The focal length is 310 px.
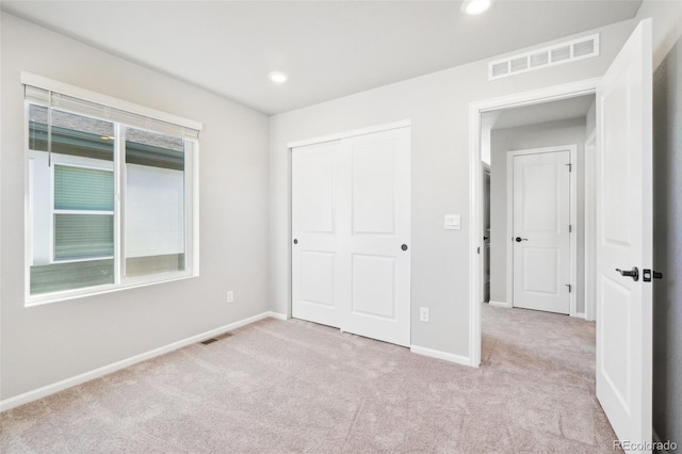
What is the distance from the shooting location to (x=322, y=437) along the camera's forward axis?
67.2 inches

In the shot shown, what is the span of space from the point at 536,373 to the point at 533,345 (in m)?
0.63

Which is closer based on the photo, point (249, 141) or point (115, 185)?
point (115, 185)

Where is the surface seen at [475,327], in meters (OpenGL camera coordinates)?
(1.08, -0.81, -2.52)

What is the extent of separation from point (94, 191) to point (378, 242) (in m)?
2.41

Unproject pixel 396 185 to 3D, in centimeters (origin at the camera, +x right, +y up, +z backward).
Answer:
(53, 39, -296)

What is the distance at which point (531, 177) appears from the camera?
426 cm

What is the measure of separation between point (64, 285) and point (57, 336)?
35 centimetres

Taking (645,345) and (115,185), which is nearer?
(645,345)

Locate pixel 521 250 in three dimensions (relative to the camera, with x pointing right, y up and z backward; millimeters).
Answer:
(2478, -329, -4301)

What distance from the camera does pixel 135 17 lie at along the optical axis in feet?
6.52

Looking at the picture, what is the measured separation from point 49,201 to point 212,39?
63.2 inches

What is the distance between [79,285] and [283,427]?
1.86m

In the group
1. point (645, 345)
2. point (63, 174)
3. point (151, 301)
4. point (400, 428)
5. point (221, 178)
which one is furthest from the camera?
point (221, 178)

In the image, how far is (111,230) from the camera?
8.23ft

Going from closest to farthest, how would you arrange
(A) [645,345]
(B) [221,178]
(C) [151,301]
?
(A) [645,345] → (C) [151,301] → (B) [221,178]

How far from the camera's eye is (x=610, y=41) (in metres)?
2.08

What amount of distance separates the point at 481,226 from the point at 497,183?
2.26 metres

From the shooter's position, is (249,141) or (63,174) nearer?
(63,174)

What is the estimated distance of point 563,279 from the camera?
404cm

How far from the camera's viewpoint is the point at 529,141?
14.0ft

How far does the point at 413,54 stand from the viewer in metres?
2.43

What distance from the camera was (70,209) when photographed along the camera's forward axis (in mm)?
2277
